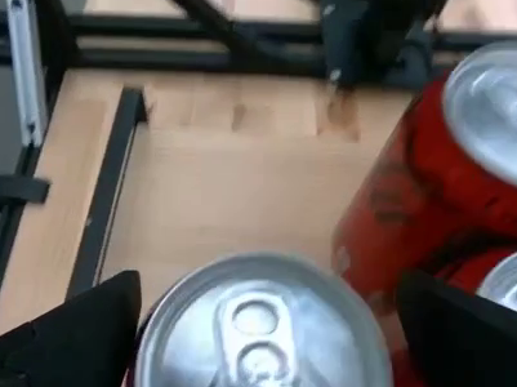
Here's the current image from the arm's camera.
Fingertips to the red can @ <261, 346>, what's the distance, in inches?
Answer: 0.7 in.
